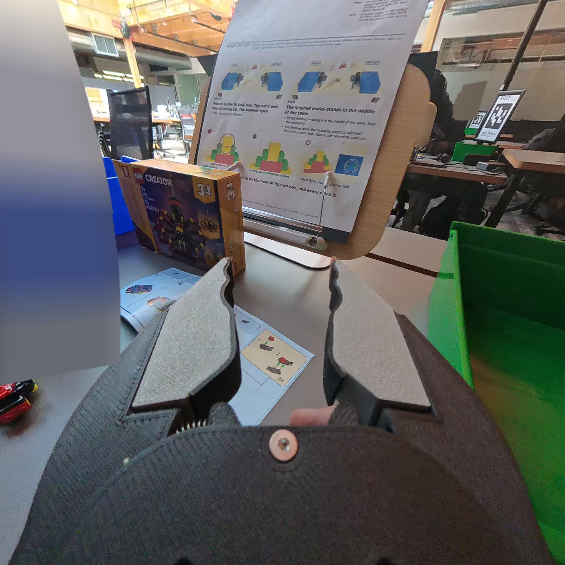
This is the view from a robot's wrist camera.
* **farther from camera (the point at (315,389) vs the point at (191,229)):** The point at (191,229).
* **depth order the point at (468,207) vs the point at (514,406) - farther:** The point at (468,207).
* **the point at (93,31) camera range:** 4967 mm.
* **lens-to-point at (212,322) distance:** 87 mm.
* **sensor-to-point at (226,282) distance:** 109 mm.
